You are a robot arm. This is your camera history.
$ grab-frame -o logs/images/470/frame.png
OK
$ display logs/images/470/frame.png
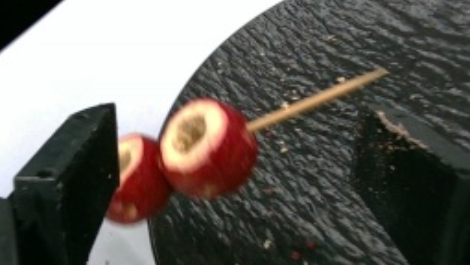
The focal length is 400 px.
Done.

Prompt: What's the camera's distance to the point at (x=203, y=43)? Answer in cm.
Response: 28.2 centimeters.

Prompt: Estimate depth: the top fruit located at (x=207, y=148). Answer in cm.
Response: 12.0 centimeters.

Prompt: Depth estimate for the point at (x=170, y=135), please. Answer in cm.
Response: 13.1 centimeters.

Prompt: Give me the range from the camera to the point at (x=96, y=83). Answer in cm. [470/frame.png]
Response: 30.6 centimeters.

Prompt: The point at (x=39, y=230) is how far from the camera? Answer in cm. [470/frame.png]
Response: 6.8 centimeters.

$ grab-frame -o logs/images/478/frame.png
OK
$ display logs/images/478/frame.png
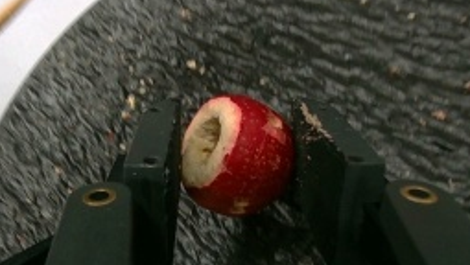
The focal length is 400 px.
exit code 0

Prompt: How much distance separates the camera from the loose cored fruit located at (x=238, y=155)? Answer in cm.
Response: 8.9 centimeters.

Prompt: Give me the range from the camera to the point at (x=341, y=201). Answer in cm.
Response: 7.4 centimeters.

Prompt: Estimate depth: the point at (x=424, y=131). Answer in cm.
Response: 11.3 centimeters.

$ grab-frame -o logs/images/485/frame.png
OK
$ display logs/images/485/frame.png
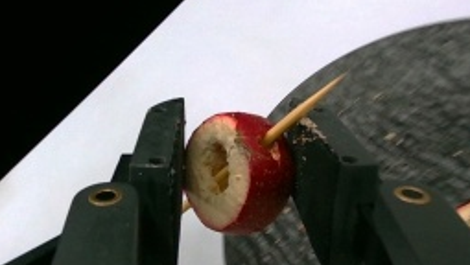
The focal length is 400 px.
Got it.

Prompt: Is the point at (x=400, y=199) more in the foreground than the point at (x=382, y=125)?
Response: Yes.

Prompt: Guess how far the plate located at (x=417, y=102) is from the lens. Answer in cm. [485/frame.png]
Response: 22.3 centimeters.

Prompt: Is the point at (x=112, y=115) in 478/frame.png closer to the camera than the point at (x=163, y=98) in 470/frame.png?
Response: Yes.

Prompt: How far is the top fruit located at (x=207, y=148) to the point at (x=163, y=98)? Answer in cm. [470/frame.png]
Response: 14.9 centimeters.

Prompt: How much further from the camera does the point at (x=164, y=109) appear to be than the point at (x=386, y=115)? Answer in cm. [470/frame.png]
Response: 16.0 centimeters.

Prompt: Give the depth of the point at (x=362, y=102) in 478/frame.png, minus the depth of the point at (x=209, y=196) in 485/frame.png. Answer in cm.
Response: 3.2 centimeters.

